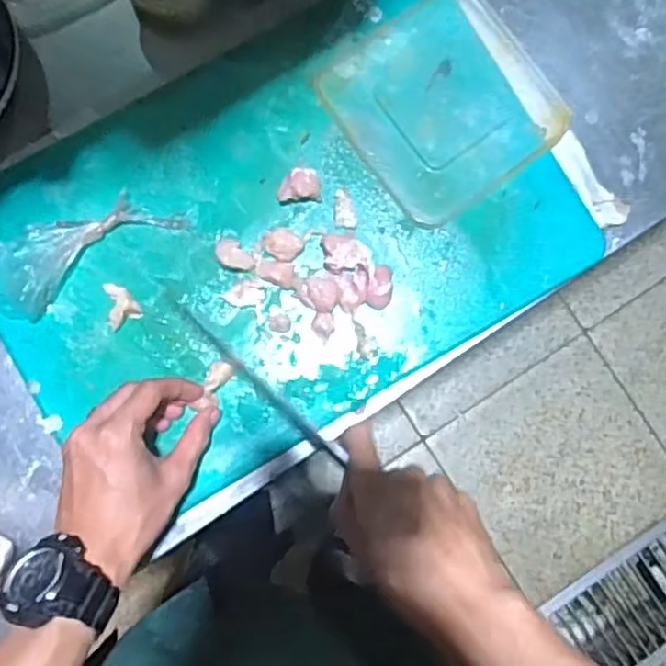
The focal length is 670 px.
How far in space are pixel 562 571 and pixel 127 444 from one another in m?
1.11

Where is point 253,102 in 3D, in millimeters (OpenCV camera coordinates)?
(-64, -184, 534)

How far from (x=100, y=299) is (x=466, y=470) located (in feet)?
3.10

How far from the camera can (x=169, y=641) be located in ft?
1.57

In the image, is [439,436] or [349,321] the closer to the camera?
[349,321]

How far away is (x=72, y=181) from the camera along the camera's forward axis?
525 millimetres

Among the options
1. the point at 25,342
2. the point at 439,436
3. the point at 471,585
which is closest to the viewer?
the point at 471,585

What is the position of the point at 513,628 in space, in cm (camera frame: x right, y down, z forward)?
(9.7, 15.9, 36.3)

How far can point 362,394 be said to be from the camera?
522 mm

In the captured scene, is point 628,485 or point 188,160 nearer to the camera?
point 188,160

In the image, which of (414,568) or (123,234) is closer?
(414,568)

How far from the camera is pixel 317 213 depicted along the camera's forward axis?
526 mm

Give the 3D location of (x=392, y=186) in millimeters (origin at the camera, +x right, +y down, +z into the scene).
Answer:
(48, -117, 534)

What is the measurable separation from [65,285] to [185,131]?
152 millimetres

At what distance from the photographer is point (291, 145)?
20.96 inches

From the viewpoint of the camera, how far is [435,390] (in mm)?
1322

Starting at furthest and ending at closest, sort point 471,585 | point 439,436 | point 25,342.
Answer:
point 439,436 > point 25,342 > point 471,585

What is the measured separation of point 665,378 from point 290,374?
1.08 metres

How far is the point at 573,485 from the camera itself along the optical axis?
1315 millimetres

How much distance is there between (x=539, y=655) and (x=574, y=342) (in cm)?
106.7

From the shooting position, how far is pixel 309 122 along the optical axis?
0.53 metres

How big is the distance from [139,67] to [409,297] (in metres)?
0.28

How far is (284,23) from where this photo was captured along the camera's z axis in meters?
0.55
